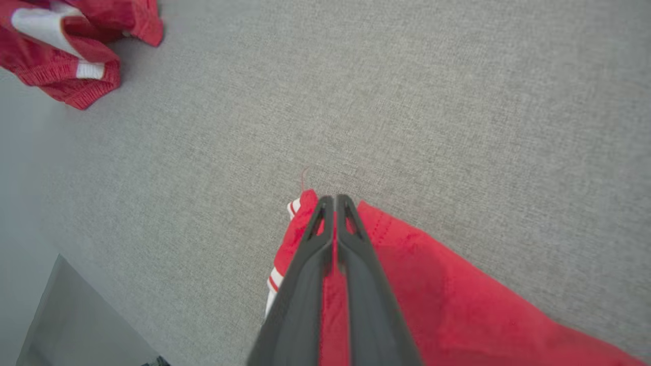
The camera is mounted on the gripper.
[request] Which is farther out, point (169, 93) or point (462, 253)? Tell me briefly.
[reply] Point (169, 93), by depth.
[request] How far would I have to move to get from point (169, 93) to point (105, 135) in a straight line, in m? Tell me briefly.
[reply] Approximately 0.090 m.
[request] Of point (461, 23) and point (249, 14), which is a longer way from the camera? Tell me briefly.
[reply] Probably point (249, 14).
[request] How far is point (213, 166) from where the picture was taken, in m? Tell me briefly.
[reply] Looks like 0.203 m.
